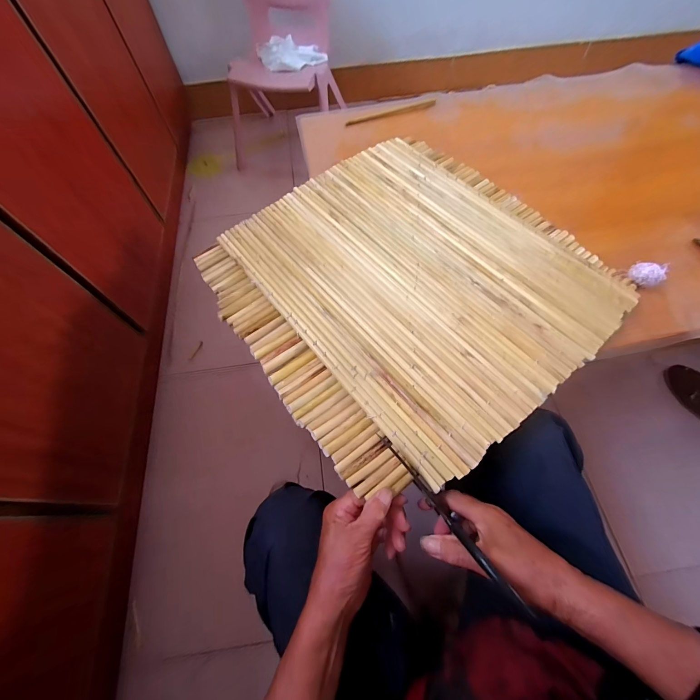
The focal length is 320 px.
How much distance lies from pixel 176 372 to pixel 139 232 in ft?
1.17

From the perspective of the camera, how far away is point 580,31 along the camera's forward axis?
150.1 cm

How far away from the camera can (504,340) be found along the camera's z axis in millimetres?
384

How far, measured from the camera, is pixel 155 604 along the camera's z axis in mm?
670

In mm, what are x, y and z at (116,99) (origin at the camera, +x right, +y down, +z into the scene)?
(-553, -593, 766)

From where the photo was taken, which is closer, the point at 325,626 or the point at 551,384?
the point at 325,626

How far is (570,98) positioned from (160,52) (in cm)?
118.8

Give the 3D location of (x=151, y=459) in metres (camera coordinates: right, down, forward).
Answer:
(-0.488, 0.270, 0.797)

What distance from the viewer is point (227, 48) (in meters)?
1.22

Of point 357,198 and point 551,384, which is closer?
point 551,384

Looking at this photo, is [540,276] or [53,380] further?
[53,380]

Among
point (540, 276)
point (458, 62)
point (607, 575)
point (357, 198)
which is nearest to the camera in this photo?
point (607, 575)

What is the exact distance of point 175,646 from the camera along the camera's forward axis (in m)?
0.65

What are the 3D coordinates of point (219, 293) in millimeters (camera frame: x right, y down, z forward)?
(-179, -77, 443)

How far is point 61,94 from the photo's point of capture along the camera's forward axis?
59.7 cm

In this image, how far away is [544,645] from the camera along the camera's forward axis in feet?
1.00

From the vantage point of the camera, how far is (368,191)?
0.51m

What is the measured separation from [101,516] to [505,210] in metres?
0.86

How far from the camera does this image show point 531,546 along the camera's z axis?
0.26m

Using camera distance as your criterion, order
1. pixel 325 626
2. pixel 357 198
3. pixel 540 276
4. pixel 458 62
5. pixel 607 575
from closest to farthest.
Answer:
pixel 325 626 → pixel 607 575 → pixel 540 276 → pixel 357 198 → pixel 458 62

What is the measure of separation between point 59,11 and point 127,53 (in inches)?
8.66

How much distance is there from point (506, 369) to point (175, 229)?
1092mm

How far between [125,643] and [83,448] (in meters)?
0.42
